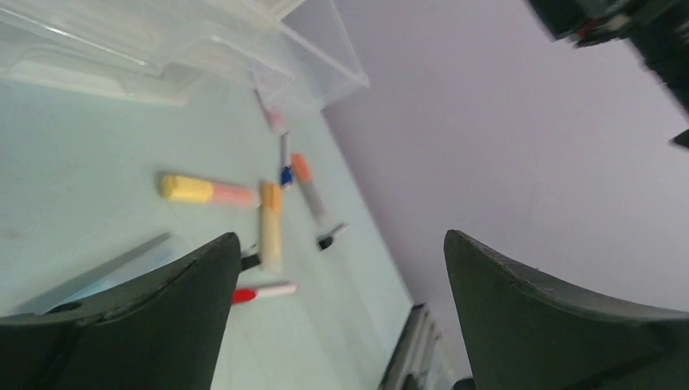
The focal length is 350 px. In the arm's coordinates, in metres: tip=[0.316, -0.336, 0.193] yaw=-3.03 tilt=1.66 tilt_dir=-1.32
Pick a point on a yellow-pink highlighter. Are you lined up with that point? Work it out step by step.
Yellow-pink highlighter: at (207, 191)
Spot straight below the gripper: (99, 349)
Error right in the picture ≈ 0.012 m
Error up in the picture ≈ 0.152 m
Picture right, in the arm's axes = (cos(yaw), sin(yaw)) = (cos(-3.03), sin(-3.03)) = (-0.994, -0.111)
Picture up, in the arm's axes = (-sin(yaw), cos(yaw)) = (0.111, -0.994)
Move = error right × picture right + error up × picture up = 0.012 × (-0.994, -0.111) + 0.152 × (0.111, -0.994) = (0.005, -0.152) m
New position = tip + move = (0.316, -0.336) + (0.005, -0.152) = (0.321, -0.488) m
Distance to move = √(0.005² + (-0.152)²) = 0.152 m
Lined up (within 0.02 m)? 0.152 ≥ 0.02, so no
